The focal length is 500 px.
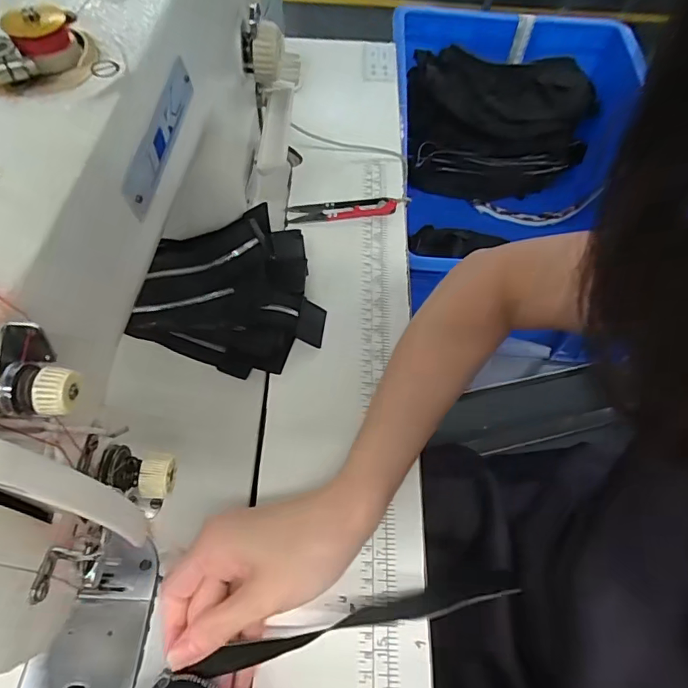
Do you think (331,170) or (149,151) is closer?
(149,151)

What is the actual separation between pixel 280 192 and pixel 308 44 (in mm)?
261

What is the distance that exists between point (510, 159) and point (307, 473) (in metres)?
0.661

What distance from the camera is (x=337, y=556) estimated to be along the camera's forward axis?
25.4cm

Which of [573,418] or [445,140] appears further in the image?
[573,418]

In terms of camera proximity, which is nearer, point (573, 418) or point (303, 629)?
point (303, 629)

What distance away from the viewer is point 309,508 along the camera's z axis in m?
0.273

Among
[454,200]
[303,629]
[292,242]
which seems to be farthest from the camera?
[454,200]

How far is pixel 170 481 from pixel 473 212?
29.01 inches

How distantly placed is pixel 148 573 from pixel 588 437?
3.181ft

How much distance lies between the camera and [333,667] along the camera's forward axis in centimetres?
29.0

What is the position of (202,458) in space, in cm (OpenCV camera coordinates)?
(-10.0, 8.1, 35.1)

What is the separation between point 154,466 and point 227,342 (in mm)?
179

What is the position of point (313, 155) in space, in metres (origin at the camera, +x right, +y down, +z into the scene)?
(-0.032, -0.196, 0.518)

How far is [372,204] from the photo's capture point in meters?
0.477

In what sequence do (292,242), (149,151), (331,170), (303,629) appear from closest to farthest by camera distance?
(149,151), (303,629), (292,242), (331,170)

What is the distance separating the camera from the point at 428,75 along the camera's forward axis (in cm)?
76.5

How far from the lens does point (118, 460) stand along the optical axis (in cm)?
22.0

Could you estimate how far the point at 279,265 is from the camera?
0.411 meters

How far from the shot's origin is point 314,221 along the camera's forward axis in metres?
0.468

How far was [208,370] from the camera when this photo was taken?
15.08 inches

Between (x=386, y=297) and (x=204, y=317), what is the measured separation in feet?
0.495

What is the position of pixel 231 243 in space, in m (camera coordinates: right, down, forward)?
(-0.087, -0.078, 0.386)
